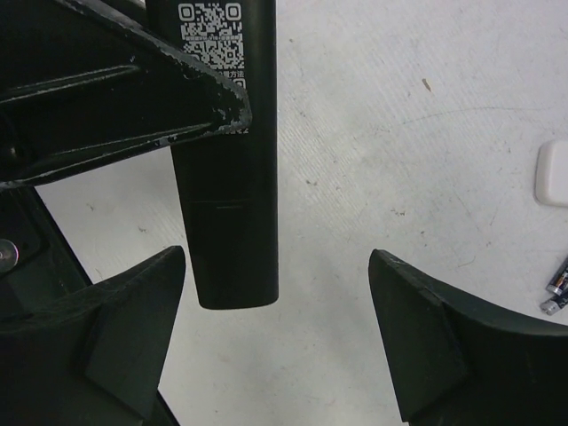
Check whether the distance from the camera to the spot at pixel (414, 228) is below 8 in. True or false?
False
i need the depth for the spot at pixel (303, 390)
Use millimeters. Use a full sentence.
From the viewpoint of this photo, the spot at pixel (303, 390) is 306 mm away.
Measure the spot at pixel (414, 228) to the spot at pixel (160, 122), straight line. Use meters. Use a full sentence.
The spot at pixel (160, 122) lies at a distance from the spot at pixel (414, 228) of about 0.25 m.
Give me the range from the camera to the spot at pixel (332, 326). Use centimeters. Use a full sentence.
From the viewpoint of this photo, the spot at pixel (332, 326) is 30 cm away.
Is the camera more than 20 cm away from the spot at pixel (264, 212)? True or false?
False
